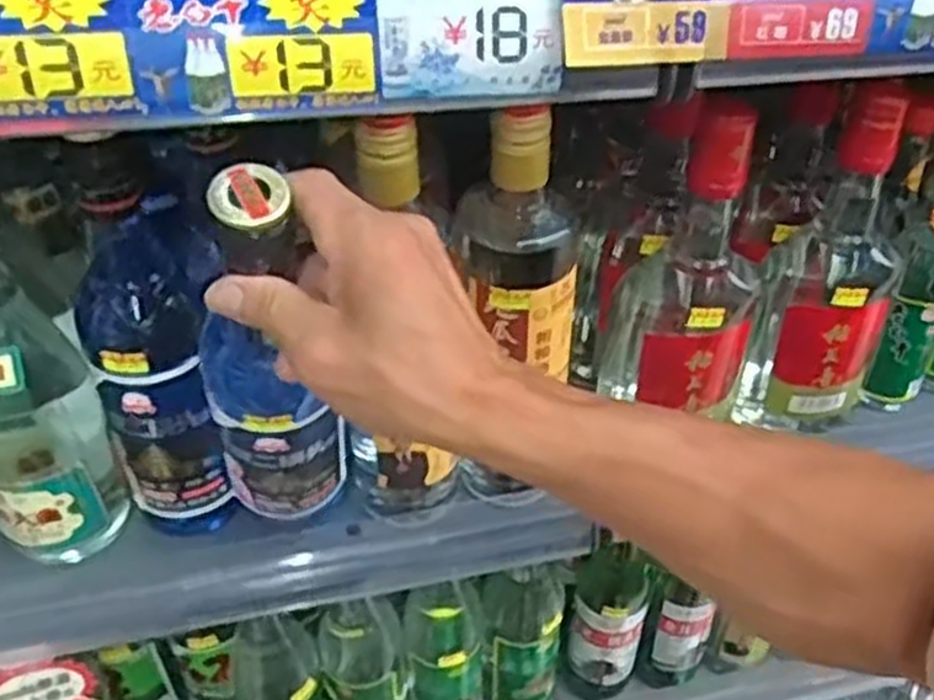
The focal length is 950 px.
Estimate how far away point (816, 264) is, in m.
0.575
